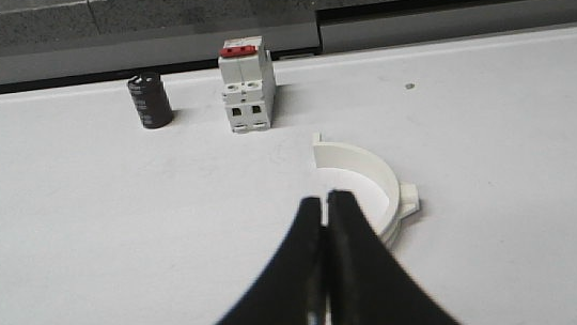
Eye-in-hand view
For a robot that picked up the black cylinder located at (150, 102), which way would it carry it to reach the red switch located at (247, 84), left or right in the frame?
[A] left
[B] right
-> B
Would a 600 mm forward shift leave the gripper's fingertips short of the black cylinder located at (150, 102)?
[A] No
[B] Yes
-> A
